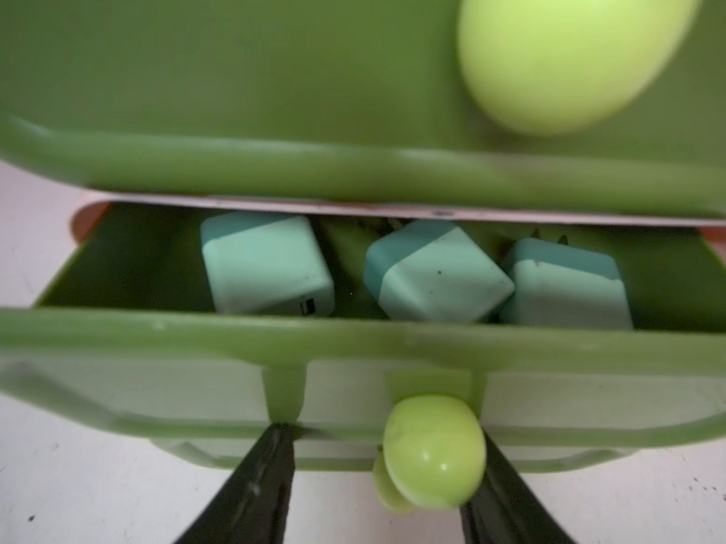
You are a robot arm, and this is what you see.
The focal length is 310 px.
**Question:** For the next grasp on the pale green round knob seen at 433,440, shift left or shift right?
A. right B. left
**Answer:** A

